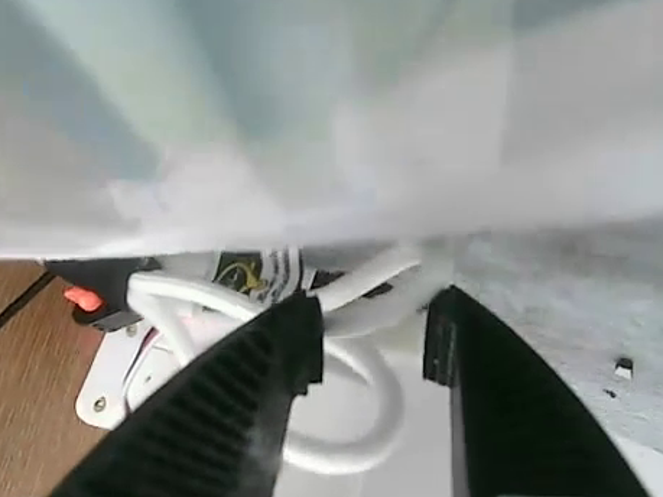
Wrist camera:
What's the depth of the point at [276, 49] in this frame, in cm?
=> 8.4 cm.
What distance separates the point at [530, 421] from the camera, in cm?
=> 9.4 cm.
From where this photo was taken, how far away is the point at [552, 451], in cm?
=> 8.9 cm.
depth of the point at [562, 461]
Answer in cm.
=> 8.7 cm.
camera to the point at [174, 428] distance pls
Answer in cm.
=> 9.3 cm.
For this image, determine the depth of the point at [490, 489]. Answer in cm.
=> 8.3 cm.
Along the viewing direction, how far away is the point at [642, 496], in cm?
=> 8.1 cm.
